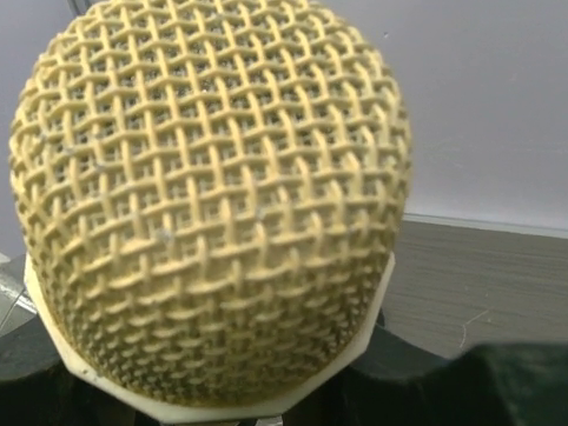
Give the straight-line distance between the cream microphone and the tool tip.
A: 9 centimeters B: 28 centimeters C: 13 centimeters D: 19 centimeters
Answer:
A
